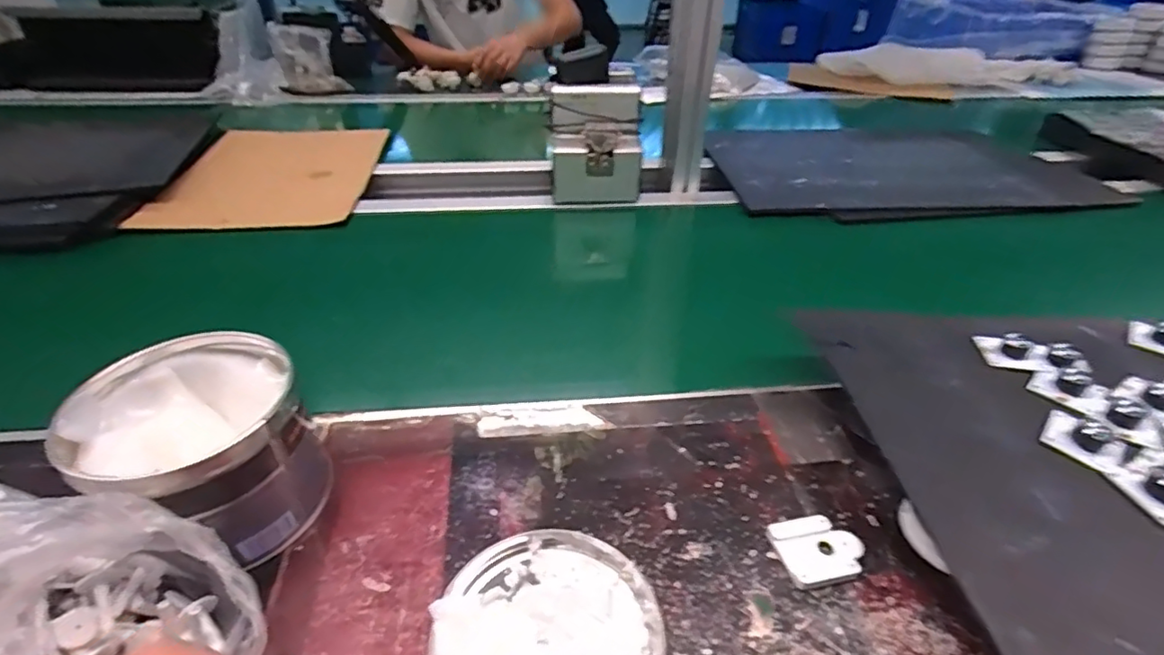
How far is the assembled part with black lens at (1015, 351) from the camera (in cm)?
47.4
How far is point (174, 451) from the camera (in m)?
0.334
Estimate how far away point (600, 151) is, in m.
0.774
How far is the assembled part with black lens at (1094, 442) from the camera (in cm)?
39.6
